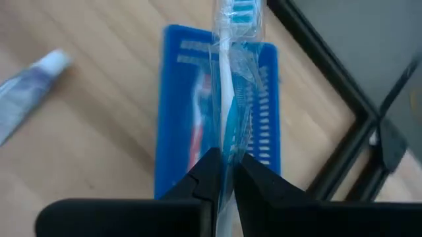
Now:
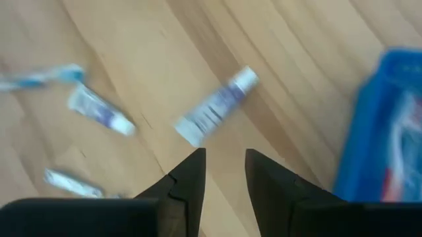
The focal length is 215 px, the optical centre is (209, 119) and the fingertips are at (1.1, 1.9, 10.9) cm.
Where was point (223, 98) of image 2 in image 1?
[26, 83]
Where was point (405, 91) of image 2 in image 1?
[199, 69]
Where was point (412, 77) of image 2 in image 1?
[197, 54]
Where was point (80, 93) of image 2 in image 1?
out of view
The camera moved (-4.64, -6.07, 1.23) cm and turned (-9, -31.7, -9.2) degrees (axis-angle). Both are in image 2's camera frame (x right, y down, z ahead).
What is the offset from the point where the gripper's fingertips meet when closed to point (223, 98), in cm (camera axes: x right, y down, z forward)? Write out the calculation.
Match in image 1: (26, 83)
Lens distortion: small
With the camera's turn undone = (26, 83) rotated by (9, 31.7, 9.2) degrees = (181, 44)
Parallax in y = 44 - 98 = -54 px
Pixels from centre = 44 - 119 = -75 px
Depth = (focal length * move down - pixels from centre * move ahead) / parallax = (215 * (-6.07) - (-75) * 1.23) / (-54) = (-1305.05 - (-92.25)) / (-54) = -1212.8 / (-54) = 22.5 cm
Right of the camera = (x - centre x) * depth / focal length = (223 - 209) * 22.5 / 215 = 1.5 cm
Down from the camera = (y - centre y) * depth / focal length = (98 - 119) * 22.5 / 215 = -2.2 cm
From the fingertips = (right, down, depth) - fingertips = (1.5, -2.2, 22.5) - (1.1, 1.9, 10.9) = (0.4, -4.1, 11.6) cm
Between the fingers? no
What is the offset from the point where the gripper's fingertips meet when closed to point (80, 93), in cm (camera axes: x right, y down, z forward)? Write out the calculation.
Match in image 1: out of view, so can't triangulate
Estimated depth: about 26.4 cm
Right of the camera: about -16.0 cm
Down from the camera: about -3.3 cm
From the fingertips = (right, down, depth) - fingertips = (-16.0, -3.3, 26.4) - (1.1, 1.9, 10.9) = (-17.1, -5.2, 15.5) cm
Between the fingers? no
